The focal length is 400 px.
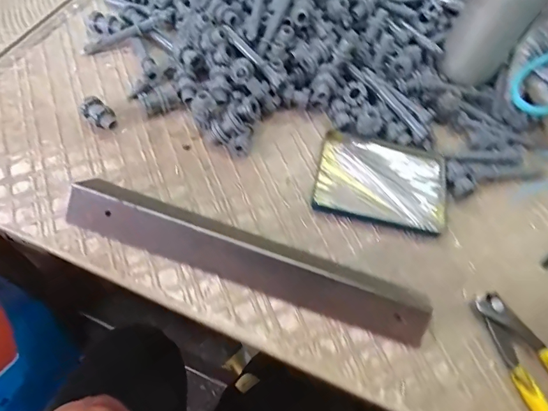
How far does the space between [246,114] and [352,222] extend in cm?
15.1

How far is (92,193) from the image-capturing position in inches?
13.33

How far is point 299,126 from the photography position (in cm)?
43.4

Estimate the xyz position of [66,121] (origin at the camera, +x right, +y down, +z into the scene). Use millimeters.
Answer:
(-210, -85, 401)

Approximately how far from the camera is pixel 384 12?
0.46 meters

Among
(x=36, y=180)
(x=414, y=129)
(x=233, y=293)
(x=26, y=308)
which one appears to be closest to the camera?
(x=233, y=293)

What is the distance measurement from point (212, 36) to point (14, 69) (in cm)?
22.1

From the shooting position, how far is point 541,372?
0.32m

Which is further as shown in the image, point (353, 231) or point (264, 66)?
point (264, 66)

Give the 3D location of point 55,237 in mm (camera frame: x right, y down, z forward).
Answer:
(-189, 28, 343)

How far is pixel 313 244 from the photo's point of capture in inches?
14.21

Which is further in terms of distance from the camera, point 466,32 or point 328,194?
point 466,32

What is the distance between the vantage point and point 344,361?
315 mm

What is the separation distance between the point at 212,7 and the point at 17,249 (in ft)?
2.05

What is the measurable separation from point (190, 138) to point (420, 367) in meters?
0.30

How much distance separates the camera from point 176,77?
42.8 centimetres

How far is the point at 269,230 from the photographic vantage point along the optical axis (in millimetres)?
364

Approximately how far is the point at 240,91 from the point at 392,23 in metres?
0.20

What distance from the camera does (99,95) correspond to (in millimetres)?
426

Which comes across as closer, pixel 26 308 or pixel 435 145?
pixel 435 145

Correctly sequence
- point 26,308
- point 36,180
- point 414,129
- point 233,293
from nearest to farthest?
1. point 233,293
2. point 36,180
3. point 414,129
4. point 26,308

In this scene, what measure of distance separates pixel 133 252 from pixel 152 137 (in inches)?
5.03

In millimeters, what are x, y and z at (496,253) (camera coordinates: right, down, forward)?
(211, 45, 376)
